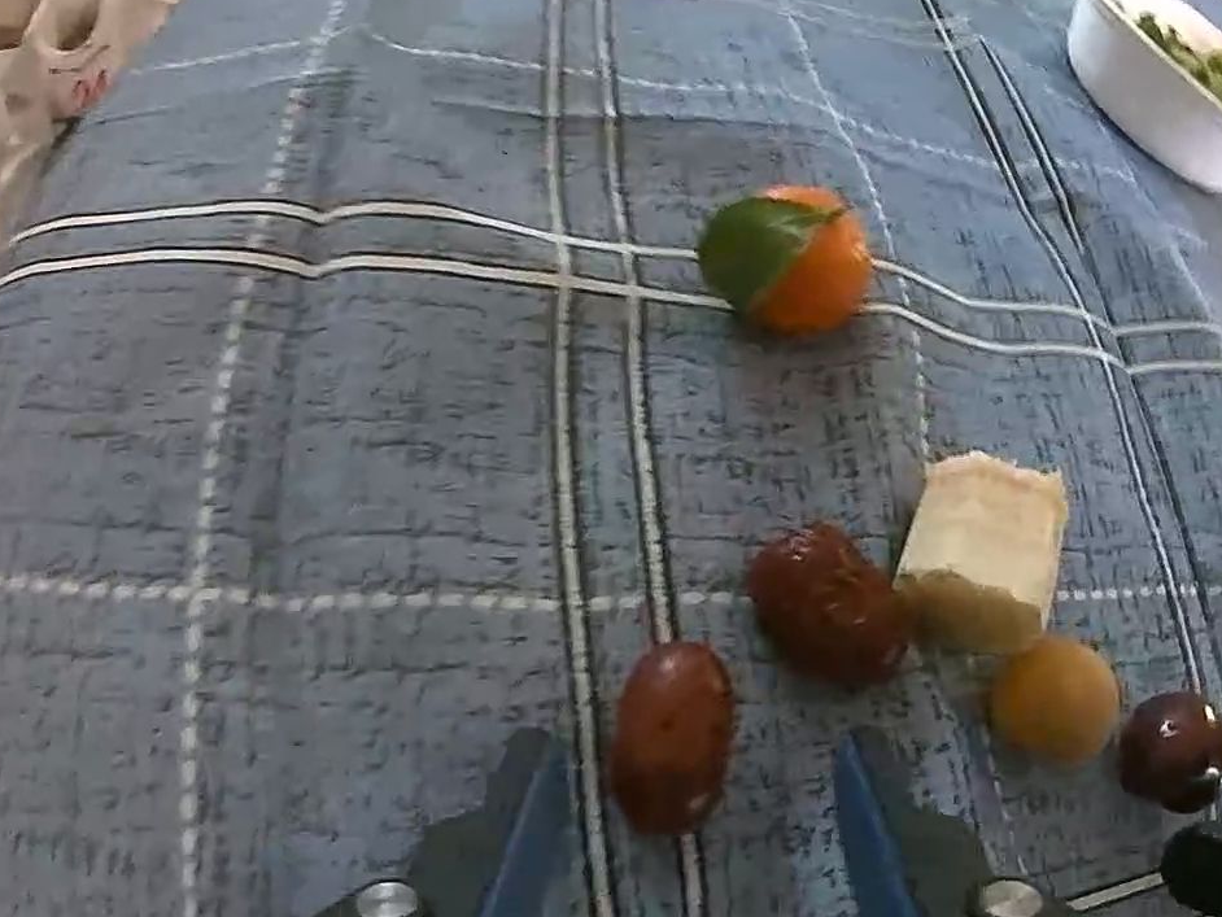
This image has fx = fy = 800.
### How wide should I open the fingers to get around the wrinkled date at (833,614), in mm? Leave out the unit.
24

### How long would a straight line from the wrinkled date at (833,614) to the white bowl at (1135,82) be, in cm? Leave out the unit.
28.6

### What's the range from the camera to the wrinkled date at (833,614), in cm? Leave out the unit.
13.9

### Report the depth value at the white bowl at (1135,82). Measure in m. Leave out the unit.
0.257

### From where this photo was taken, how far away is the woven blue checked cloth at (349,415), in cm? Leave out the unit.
13.9

